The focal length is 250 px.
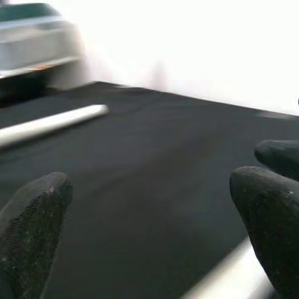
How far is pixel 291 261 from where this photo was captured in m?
0.069

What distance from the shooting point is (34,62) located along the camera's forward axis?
2.921 feet

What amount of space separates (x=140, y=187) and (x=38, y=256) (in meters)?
0.288

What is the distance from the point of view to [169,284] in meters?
0.229

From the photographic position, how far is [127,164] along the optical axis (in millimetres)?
412

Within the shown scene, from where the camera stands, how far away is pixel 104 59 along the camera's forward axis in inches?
33.51

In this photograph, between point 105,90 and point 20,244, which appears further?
point 105,90

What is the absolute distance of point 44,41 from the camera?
906 millimetres

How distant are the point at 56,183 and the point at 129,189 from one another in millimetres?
270

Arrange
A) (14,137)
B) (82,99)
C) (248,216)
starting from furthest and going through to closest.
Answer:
(82,99) > (14,137) > (248,216)

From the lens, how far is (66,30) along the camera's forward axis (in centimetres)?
89.6

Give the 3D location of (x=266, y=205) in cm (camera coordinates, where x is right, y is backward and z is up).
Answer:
(3.5, -7.9, -1.7)

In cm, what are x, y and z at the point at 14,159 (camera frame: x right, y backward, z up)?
(-24.9, -46.2, -1.9)

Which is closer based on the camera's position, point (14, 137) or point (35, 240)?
point (35, 240)

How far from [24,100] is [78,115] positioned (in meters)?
0.337

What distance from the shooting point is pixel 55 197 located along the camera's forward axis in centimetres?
8.1

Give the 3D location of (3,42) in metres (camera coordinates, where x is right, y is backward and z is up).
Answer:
(-0.491, -0.842, 0.361)

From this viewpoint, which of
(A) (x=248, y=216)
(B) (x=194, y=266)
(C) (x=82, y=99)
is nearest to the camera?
(A) (x=248, y=216)

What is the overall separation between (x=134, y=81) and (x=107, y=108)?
182 millimetres

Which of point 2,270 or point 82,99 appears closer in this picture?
point 2,270

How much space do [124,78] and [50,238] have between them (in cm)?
80.8

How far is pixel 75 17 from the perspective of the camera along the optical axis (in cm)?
83.0
